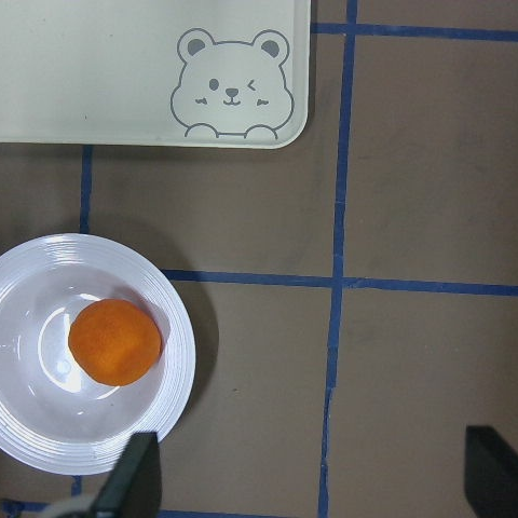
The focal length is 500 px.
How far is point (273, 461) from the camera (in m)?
0.495
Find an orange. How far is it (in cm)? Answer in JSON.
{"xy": [114, 340], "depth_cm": 42.4}
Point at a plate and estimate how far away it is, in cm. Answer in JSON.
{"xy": [59, 421], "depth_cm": 48.0}
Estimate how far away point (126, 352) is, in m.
0.426
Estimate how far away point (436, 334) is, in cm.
48.5
